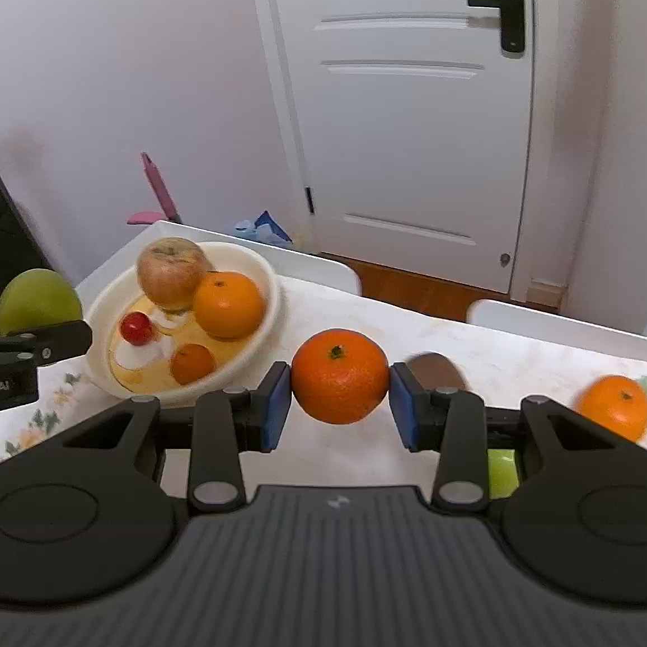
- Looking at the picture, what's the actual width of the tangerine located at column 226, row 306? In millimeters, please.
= 62
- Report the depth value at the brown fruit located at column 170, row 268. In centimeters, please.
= 36.2
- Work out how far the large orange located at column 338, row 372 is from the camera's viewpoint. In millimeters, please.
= 132
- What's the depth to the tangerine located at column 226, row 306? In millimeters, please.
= 338
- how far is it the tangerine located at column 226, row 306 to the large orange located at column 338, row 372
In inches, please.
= 8.9
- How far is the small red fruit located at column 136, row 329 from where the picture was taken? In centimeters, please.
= 35.5
